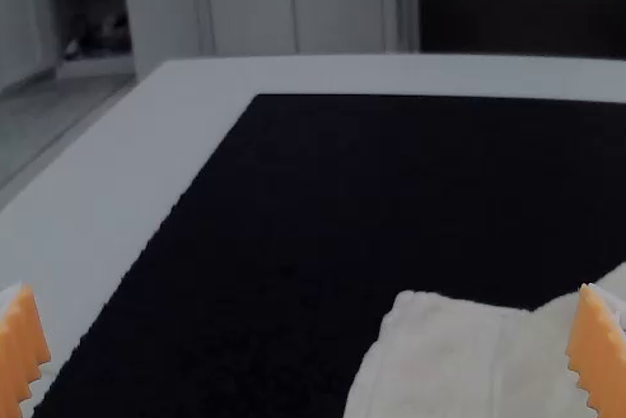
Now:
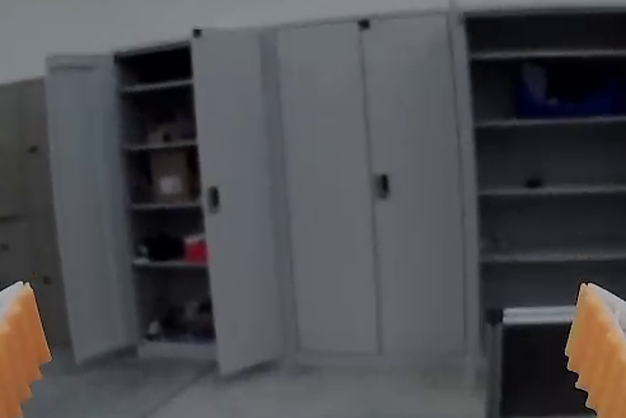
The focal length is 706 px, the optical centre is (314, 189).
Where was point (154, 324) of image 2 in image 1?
[72, 43]
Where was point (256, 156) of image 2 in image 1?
out of view
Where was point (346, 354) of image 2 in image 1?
[263, 52]
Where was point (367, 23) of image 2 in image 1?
out of view
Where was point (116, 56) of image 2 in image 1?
out of view
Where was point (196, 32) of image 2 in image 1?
out of view
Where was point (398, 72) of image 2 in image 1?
out of view
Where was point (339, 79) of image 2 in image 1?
out of view
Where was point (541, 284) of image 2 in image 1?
out of view
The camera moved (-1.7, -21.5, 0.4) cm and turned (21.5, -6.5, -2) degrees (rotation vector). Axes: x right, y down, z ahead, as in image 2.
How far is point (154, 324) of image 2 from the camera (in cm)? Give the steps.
Match in image 1: (72, 43)
Lens distortion: too large to triangulate
Estimated depth: about 417.8 cm
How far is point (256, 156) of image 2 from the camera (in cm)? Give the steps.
Match in image 1: out of view, so can't triangulate
Estimated depth: about 364.1 cm
